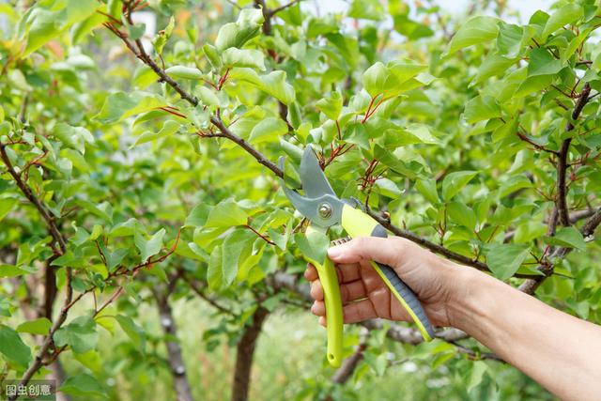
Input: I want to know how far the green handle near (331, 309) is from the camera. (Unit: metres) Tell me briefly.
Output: Looks like 0.851 m.
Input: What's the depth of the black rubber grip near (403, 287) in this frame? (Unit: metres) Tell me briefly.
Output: Maybe 0.810 m.
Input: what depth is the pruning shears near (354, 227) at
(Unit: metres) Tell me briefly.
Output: Roughly 0.818 m.
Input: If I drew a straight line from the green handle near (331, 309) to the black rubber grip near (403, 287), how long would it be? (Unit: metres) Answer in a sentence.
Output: My estimate is 0.078 m.
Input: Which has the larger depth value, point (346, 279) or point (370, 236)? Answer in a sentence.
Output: Point (346, 279) is the more distant one.
